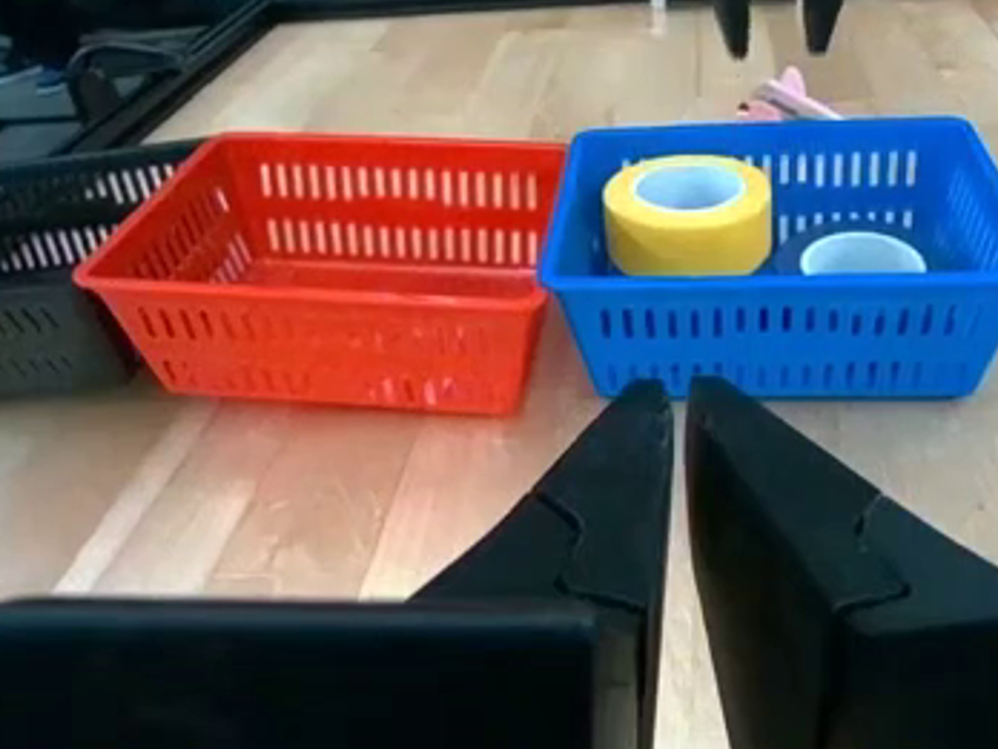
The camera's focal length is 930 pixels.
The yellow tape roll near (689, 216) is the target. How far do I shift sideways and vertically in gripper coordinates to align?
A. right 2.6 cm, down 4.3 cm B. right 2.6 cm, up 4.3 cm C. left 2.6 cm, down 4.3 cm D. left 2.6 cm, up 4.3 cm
A. right 2.6 cm, down 4.3 cm
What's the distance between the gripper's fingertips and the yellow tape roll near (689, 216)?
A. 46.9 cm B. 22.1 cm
B. 22.1 cm
